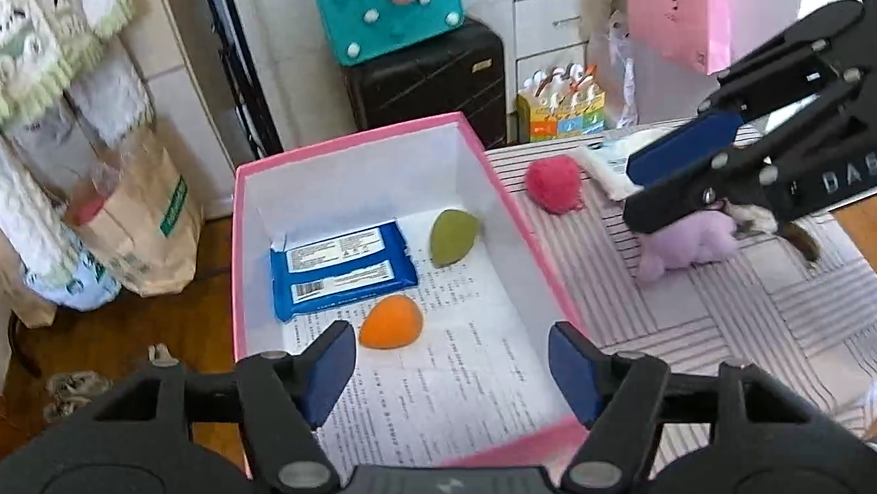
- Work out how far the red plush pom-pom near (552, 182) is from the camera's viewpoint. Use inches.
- Maybe 18.5in.
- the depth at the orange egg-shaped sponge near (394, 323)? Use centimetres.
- Somewhere near 37.5cm.
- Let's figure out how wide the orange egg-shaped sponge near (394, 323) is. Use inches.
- About 1.8in across.
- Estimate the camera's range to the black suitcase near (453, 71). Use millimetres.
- The depth is 1041mm.
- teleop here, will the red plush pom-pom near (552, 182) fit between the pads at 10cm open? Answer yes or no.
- yes
